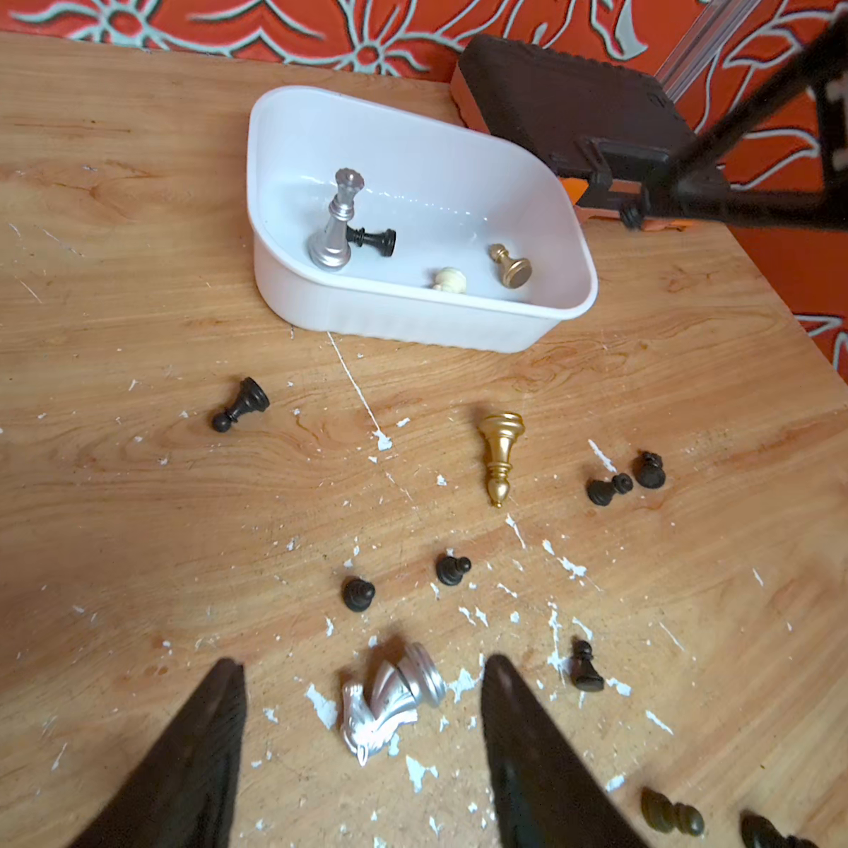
**Question:** Please report the distance between the fingertips and the toppled silver knight.
1: 6.8 centimeters 2: 32.3 centimeters 3: 14.9 centimeters 4: 3.1 centimeters
**Answer:** 3

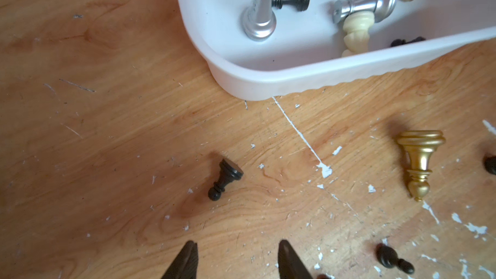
**Question:** Please report the distance between the fingertips and the toppled black pawn @ (225,180).
1: 2.6 centimeters 2: 5.8 centimeters
**Answer:** 2

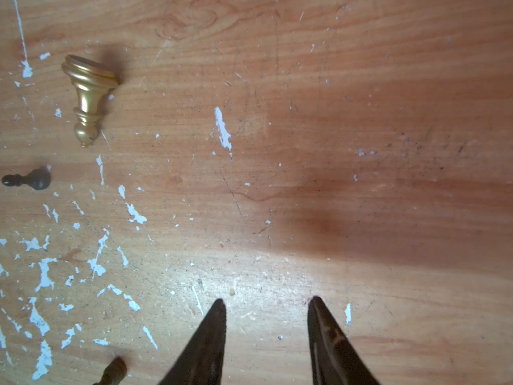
**Question:** Please report the distance between the fingertips and the dark pawn @ (28,179).
1: 6.7 centimeters 2: 11.8 centimeters 3: 20.8 centimeters
**Answer:** 3

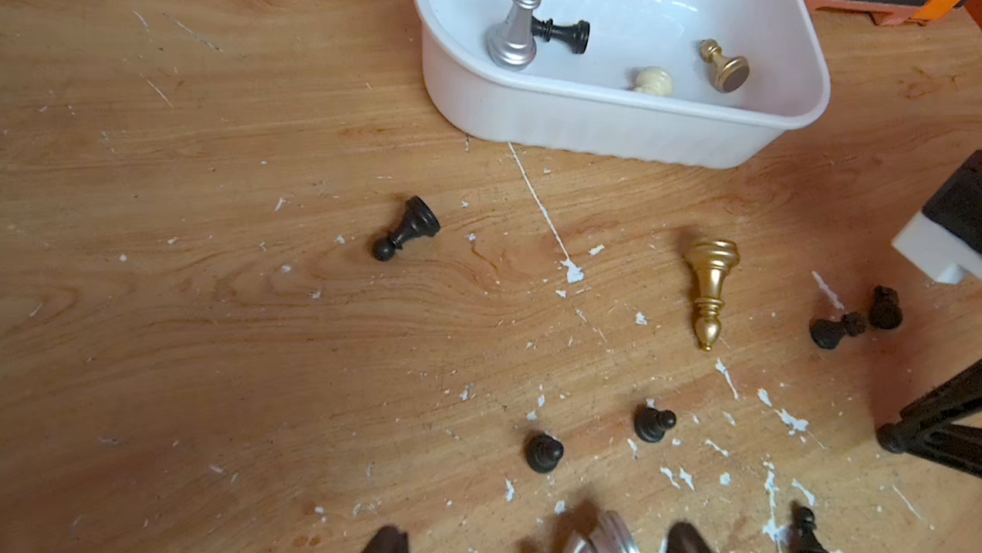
**Question:** Please report the distance between the fingertips and the gold pawn.
1: 15.9 centimeters 2: 34.0 centimeters
**Answer:** 2

